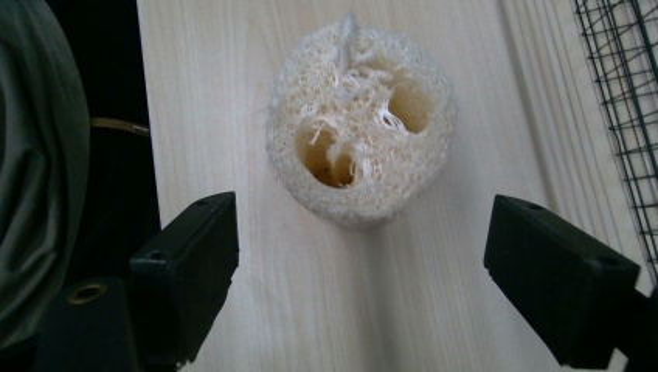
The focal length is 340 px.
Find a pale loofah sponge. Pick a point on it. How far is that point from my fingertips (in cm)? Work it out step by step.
Where the fingertips would meet: at (355, 205), depth ≈ 11.2 cm
Pale loofah sponge: at (359, 124), depth ≈ 10.1 cm
Ahead = object depth - fingertip depth = 10.1 - 11.2 = -1.1 cm
Right of the fingertips ≈ 0.0 cm
Down from the fingertips ≈ -2.5 cm
Total distance = sqrt(ahead^2 + right^2 + down^2) = sqrt((-1.1)^2 + 0.0^2 + (-2.5)^2) = 2.7 cm
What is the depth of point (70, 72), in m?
0.302
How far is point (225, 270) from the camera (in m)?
0.087
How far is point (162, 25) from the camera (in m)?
0.206
